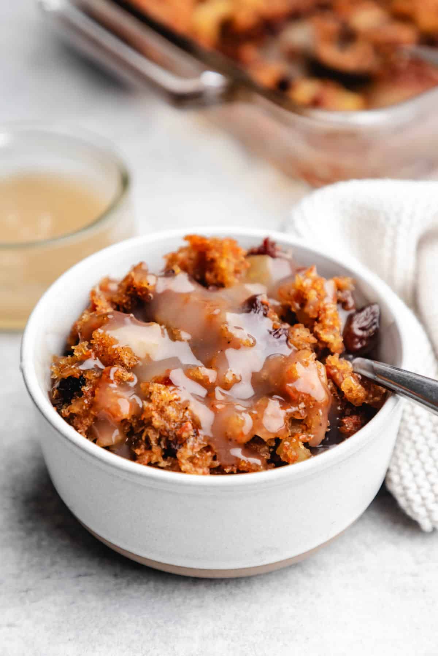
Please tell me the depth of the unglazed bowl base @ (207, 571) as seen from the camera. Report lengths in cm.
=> 36
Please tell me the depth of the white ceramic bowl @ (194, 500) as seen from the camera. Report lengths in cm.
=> 33
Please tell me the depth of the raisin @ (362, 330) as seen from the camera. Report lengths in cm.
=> 38
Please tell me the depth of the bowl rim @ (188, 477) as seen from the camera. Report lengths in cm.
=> 33
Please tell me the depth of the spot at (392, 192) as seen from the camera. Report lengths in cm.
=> 45
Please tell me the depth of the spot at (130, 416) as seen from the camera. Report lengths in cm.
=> 34
